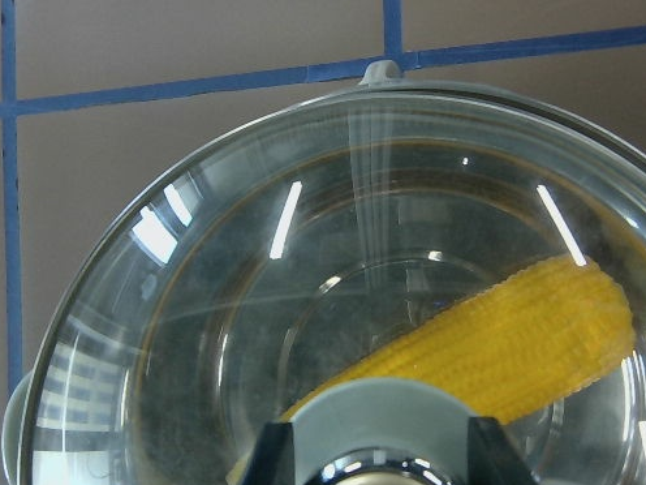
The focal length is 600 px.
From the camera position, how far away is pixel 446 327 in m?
0.242

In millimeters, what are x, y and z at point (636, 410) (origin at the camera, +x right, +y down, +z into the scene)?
(121, 65, 232)

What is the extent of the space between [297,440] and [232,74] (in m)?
0.251

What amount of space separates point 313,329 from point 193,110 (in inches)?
6.05

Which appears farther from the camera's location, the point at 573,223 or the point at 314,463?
the point at 573,223

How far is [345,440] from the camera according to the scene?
6.11 inches

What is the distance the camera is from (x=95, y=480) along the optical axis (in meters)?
0.221

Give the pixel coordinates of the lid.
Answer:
(240, 256)

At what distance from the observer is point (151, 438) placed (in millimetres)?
243

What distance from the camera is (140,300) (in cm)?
22.9

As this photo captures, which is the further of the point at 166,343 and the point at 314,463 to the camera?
the point at 166,343

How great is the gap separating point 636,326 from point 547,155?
76 mm

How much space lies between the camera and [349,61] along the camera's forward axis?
0.340 m

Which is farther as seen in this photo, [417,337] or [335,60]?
[335,60]

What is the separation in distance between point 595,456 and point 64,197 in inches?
12.59

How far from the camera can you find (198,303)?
0.257m

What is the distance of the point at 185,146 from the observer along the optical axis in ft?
1.173

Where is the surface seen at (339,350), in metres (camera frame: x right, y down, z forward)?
(0.008, 0.052, 0.296)
